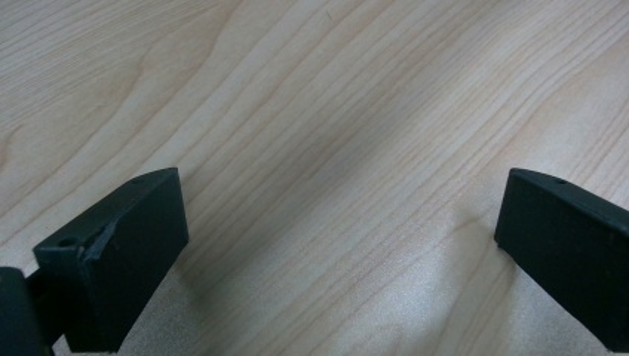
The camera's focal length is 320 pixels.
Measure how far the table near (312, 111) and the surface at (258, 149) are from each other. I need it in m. 0.023
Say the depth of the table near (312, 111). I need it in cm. 11.5
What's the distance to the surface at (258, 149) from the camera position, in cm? 10.9
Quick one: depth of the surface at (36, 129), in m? 0.114
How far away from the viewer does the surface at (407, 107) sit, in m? 0.116
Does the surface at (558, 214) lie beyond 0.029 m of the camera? Yes
